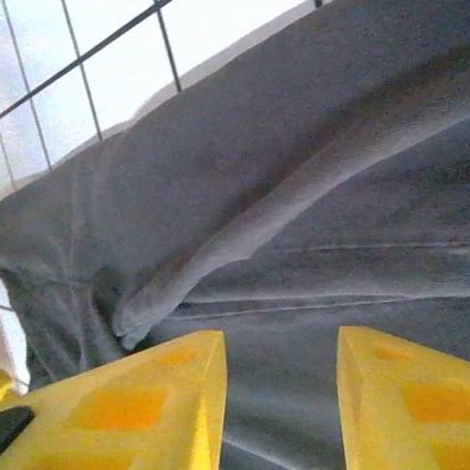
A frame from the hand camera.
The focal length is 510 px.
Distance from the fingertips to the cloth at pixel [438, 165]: 9.9 cm.
